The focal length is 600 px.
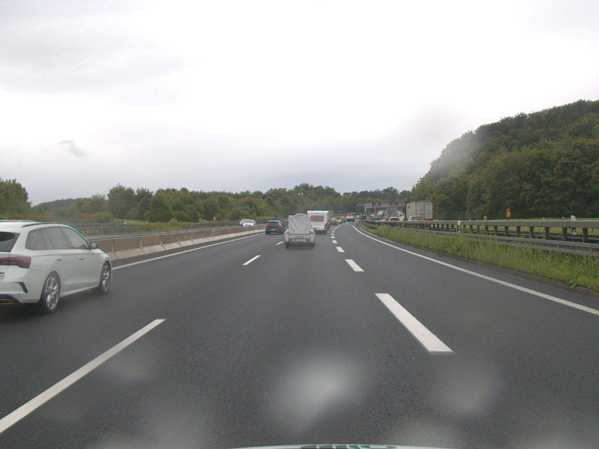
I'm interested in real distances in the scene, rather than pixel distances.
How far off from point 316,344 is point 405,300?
4.89m

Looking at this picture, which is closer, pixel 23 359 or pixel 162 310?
pixel 23 359

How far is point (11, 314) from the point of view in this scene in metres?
8.95

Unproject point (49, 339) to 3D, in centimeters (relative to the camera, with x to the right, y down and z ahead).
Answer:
(-323, 142, 792)

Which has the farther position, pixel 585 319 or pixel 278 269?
pixel 278 269

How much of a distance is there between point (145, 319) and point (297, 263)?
13.0m

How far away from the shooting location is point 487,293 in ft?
43.3

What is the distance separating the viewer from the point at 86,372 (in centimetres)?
623

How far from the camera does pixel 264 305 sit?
36.7ft

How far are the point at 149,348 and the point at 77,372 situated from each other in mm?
1146

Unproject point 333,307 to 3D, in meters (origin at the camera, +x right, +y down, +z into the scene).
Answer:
(0.62, 1.43, 10.99)

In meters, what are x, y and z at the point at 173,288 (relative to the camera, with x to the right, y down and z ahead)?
(-2.88, 1.39, 13.88)

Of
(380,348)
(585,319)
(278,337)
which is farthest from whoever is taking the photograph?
(585,319)

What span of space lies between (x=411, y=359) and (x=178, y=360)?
8.51 ft

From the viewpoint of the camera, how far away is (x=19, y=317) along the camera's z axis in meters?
9.00

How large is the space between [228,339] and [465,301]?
18.7 ft

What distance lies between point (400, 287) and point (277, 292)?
2.99 metres

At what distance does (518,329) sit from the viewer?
8716 mm

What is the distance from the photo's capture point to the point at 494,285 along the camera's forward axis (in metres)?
15.2

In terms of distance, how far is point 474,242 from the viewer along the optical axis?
25.1 meters

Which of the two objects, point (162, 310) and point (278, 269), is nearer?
point (162, 310)

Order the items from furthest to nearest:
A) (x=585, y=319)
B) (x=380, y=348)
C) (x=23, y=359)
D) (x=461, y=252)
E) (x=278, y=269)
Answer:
(x=461, y=252) > (x=278, y=269) > (x=585, y=319) > (x=380, y=348) > (x=23, y=359)

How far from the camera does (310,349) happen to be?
287 inches
